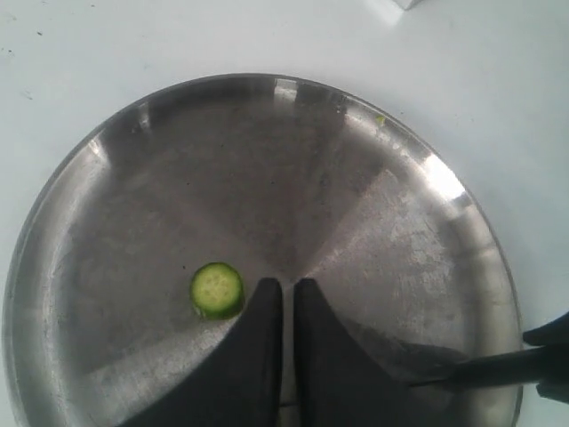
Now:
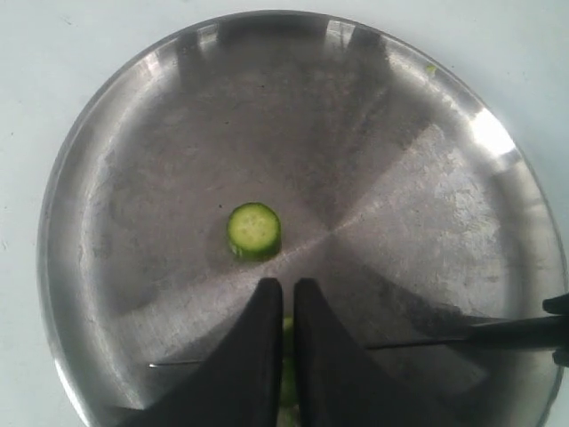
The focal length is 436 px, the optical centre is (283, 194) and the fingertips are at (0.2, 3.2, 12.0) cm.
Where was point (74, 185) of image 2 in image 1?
[37, 261]
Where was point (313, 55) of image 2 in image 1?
[269, 113]
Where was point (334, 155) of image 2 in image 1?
[293, 207]
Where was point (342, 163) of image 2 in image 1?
[302, 214]
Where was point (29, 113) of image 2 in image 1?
out of view
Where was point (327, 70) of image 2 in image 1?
[283, 126]
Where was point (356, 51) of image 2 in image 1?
[309, 106]
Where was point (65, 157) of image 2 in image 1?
[27, 235]
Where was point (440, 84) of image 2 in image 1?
[390, 133]
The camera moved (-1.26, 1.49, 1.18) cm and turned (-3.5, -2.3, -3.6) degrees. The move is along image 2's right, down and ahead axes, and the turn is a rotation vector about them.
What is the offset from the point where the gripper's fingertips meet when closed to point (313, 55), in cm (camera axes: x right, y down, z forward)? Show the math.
Match in image 1: (269, 113)
Lens distortion: small
Without the rotation = (269, 113) rotated by (3.5, 2.3, 3.6) degrees = (292, 85)
Disparity in y = 85 - 55 = 30 px
Pixels from centre = 85 - 194 = -109 px
Depth = (focal length × move down - pixels from centre × move ahead) / disparity = (436 × 1.49 - (-109) × 1.18) / 30 = (649.64 - (-128.62)) / 30 = 778.26 / 30 = 25.9 cm
Right of the camera = (x - centre x) × depth / focal length = (313 - 283) × 25.9 / 436 = 1.8 cm
Down from the camera = (y - centre y) × depth / focal length = (55 - 194) × 25.9 / 436 = -8.3 cm
Offset = (right, down, depth) - fingertips = (1.8, -8.3, 25.9) - (0.2, 3.2, 12.0) = (1.6, -11.5, 13.9) cm
Would closing now pinch that exact spot? no
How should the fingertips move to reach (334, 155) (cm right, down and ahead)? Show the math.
Match in image 1: (293, 207)
Lens distortion: small
Without the rotation = (293, 207) rotated by (3.5, 2.3, 3.6) degrees = (311, 182)
Disparity in y = 182 - 155 = 27 px
Pixels from centre = 182 - 194 = -12 px
Depth = (focal length × move down - pixels from centre × move ahead) / disparity = (436 × 1.49 - (-12) × 1.18) / 27 = (649.64 - (-14.16)) / 27 = 663.8 / 27 = 24.6 cm
Right of the camera = (x - centre x) × depth / focal length = (334 - 283) × 24.6 / 436 = 2.9 cm
Down from the camera = (y - centre y) × depth / focal length = (155 - 194) × 24.6 / 436 = -2.2 cm
Offset = (right, down, depth) - fingertips = (2.9, -2.2, 24.6) - (0.2, 3.2, 12.0) = (2.7, -5.4, 12.6) cm
Would closing now pinch that exact spot? no
